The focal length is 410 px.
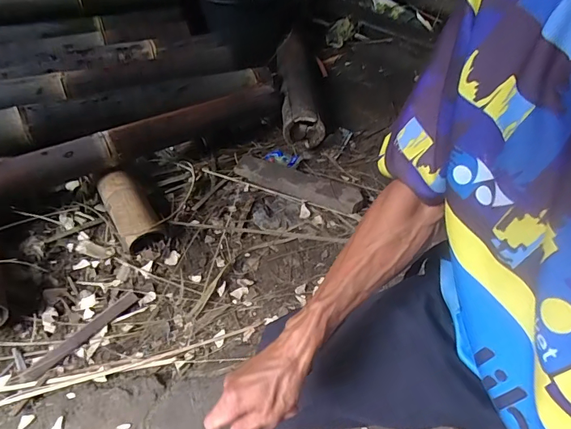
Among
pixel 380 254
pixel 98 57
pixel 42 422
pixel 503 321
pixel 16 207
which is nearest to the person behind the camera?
pixel 503 321

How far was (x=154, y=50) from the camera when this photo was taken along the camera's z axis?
3.269 ft

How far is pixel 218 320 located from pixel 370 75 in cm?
87.9

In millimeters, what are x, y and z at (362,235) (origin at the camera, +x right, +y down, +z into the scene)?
(77, 21, 405)

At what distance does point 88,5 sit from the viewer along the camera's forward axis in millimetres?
992

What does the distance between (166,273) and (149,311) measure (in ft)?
0.25

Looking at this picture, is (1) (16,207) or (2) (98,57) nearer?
(1) (16,207)

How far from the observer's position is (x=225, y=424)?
36.7 cm

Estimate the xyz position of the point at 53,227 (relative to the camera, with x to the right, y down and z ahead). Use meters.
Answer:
(-0.445, 0.026, 0.778)

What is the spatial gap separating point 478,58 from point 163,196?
2.404 ft

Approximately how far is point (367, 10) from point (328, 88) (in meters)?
0.53

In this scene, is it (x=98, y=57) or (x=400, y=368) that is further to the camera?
(x=98, y=57)

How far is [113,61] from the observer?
3.045 feet

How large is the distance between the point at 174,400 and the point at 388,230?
40.9 cm

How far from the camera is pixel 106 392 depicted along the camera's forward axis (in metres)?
0.59

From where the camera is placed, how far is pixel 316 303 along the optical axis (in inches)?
15.04

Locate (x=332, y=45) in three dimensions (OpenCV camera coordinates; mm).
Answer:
(155, -553, 1332)

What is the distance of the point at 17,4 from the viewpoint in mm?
953

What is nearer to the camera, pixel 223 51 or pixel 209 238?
pixel 209 238

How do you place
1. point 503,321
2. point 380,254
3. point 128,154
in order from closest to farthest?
point 503,321, point 380,254, point 128,154

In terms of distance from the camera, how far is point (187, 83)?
0.93m

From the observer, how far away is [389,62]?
1259mm

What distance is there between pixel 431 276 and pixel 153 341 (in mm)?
458
